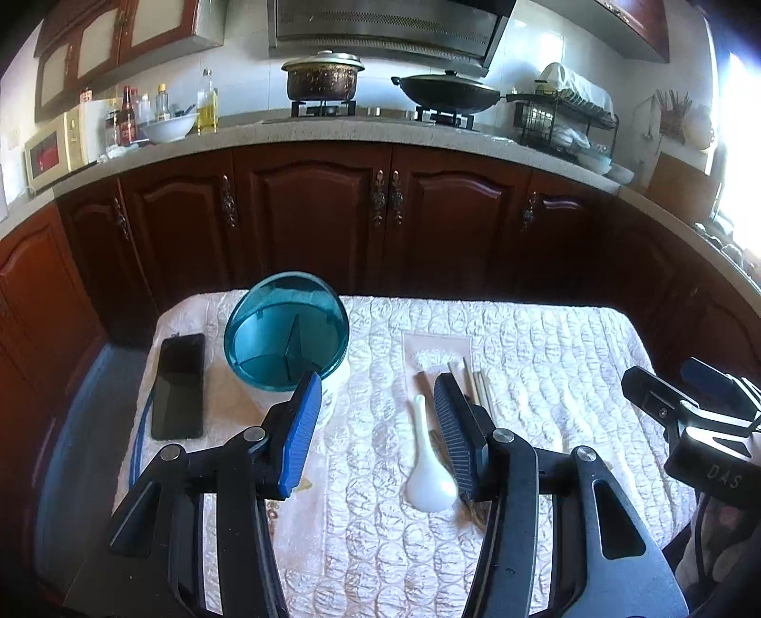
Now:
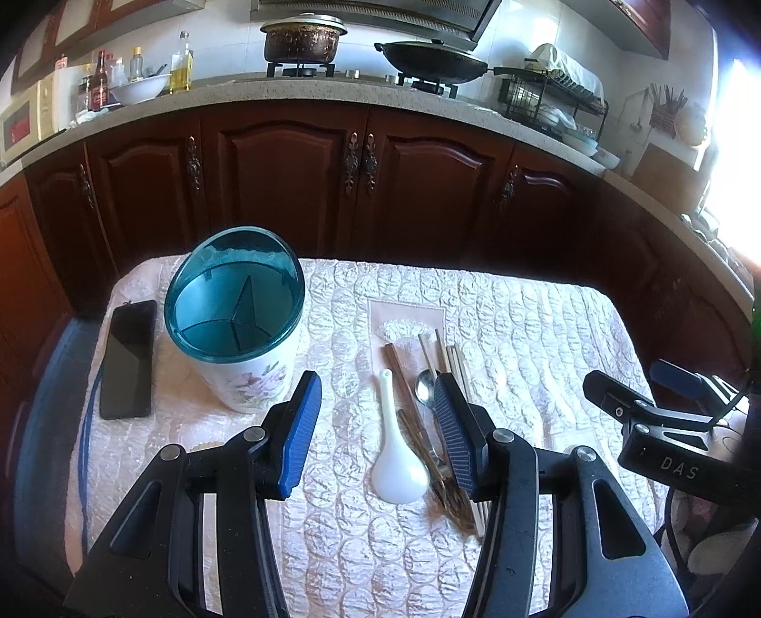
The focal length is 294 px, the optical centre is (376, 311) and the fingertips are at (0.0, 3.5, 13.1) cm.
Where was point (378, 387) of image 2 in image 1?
[412, 411]
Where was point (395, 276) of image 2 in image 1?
[425, 310]
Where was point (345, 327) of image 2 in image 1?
[381, 358]
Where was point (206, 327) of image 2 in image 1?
[262, 360]
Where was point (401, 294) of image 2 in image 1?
[431, 326]
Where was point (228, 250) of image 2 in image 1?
[277, 292]
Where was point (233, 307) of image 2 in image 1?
[285, 343]
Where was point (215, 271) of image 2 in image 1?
[266, 310]
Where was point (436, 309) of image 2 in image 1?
[463, 339]
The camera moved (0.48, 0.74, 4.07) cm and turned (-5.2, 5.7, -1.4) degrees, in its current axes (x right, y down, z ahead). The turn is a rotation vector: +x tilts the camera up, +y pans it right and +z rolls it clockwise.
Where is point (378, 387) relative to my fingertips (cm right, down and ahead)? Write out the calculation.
Match in image 1: (412, 411)
Lens distortion: small
With the camera's turn undone = (412, 411) rotated by (5.2, -5.7, 1.4) degrees = (380, 382)
Disparity in y = 382 - 387 = -5 px, too small to triangulate
Depth by eye: about 31.2 cm
Right of the camera: about 0.2 cm
Down from the camera: about 8.3 cm
Offset = (right, down, depth) - fingertips = (0.2, 8.3, 31.2) - (0.0, 3.5, 13.1) = (0.2, 4.8, 18.1) cm
Would the fingertips close on that exact spot? no
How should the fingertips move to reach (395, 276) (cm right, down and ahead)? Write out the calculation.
Match in image 1: (425, 310)
Lens distortion: small
With the camera's turn undone = (425, 310) rotated by (5.2, -5.7, 1.4) degrees = (396, 284)
Disparity in y = 284 - 276 = 8 px, too small to triangulate
Depth by eye: about 37.9 cm
Right of the camera = (x - centre x) * depth / focal length = (395 - 376) * 37.9 / 294 = 2.4 cm
Down from the camera = (y - centre y) * depth / focal length = (276 - 311) * 37.9 / 294 = -4.5 cm
Offset = (right, down, depth) - fingertips = (2.4, -4.5, 37.9) - (0.0, 3.5, 13.1) = (2.4, -8.0, 24.8) cm
Would the fingertips close on that exact spot? no
